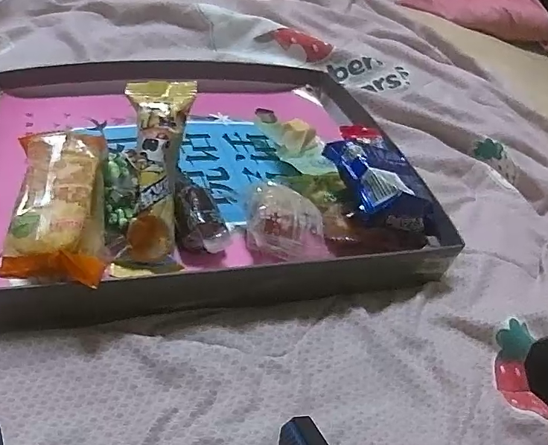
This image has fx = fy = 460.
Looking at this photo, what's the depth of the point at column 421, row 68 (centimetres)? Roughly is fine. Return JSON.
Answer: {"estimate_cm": 57}
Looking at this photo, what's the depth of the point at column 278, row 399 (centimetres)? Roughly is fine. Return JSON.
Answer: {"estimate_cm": 21}
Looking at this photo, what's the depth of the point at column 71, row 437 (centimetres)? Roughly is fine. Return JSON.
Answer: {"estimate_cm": 17}
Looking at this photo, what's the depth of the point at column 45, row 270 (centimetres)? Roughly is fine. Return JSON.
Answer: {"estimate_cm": 18}
